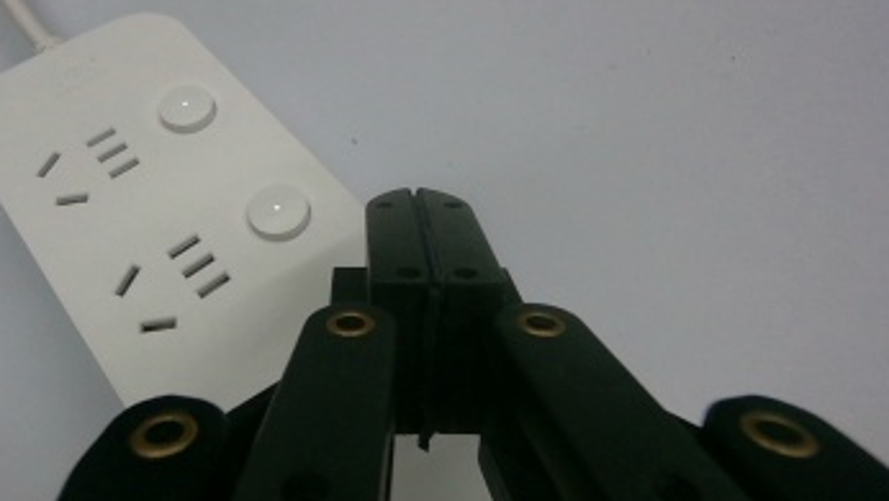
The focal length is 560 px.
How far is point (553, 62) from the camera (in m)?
0.201
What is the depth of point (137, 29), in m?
0.163
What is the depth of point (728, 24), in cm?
21.2
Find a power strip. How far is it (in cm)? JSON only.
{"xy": [188, 222], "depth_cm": 13.1}
